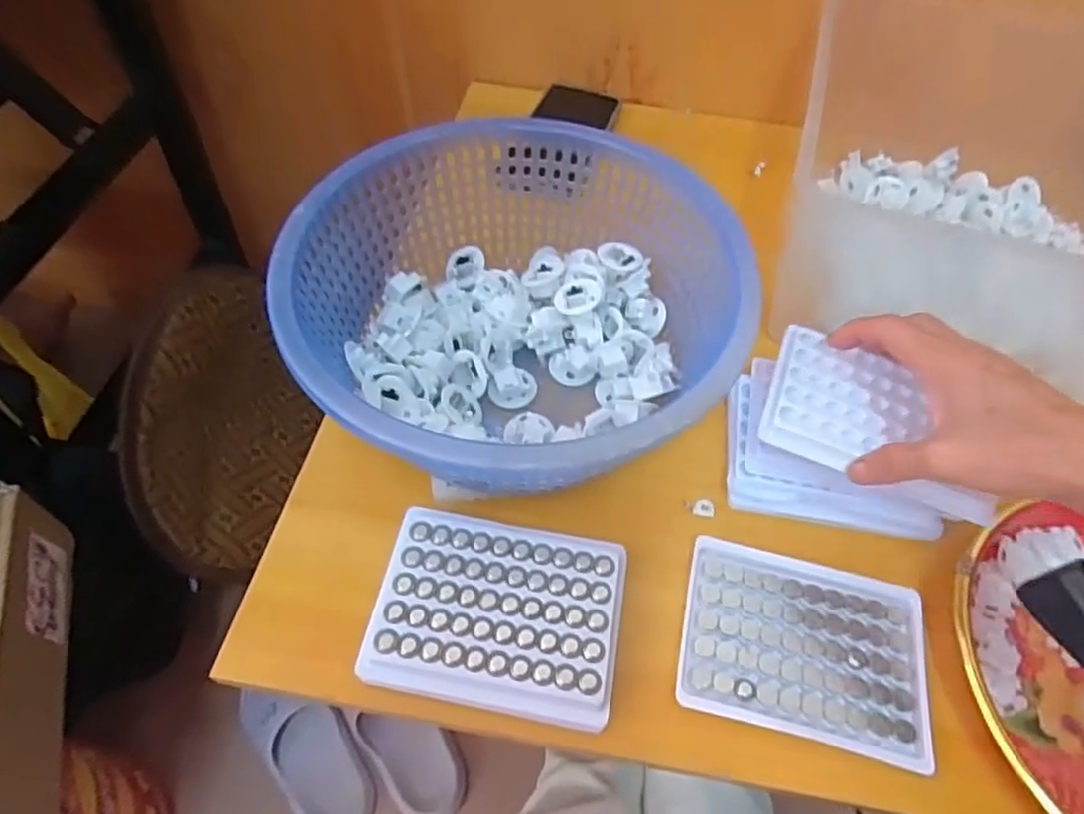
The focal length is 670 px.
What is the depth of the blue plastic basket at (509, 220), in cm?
43.2
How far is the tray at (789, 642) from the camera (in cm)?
36.9
